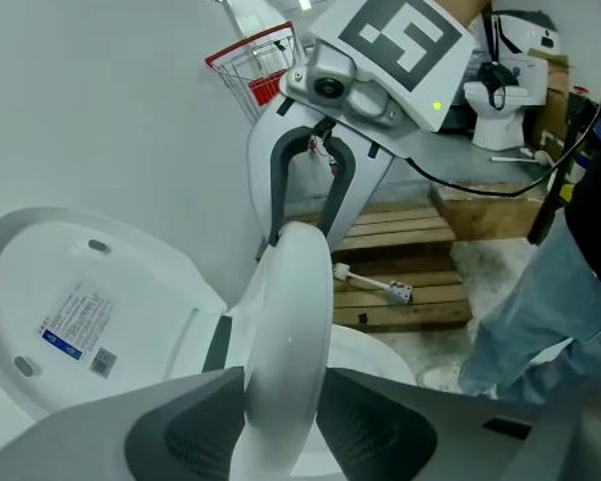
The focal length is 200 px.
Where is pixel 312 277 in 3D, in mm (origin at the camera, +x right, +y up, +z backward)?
(6, -20, -105)

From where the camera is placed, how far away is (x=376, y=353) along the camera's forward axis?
1.465 feet

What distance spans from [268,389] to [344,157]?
0.15 meters

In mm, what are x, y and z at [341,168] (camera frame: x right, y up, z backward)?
(32, 56, -154)

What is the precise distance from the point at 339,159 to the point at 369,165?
0.076ft

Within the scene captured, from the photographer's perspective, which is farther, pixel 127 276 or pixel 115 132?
pixel 115 132

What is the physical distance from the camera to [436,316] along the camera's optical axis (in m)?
0.73

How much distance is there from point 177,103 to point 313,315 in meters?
0.94

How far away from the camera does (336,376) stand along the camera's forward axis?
0.07 metres

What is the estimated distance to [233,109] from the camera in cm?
105.0

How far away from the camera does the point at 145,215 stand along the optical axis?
0.50 m

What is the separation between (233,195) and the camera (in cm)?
95.8

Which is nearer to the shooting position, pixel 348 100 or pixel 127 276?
pixel 348 100

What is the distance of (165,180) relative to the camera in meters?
0.58

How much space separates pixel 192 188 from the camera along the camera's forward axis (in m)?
0.70

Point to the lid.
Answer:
[56,299]

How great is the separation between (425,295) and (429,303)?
4.1 cm

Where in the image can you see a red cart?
(256,67)

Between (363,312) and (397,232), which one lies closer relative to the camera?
(363,312)
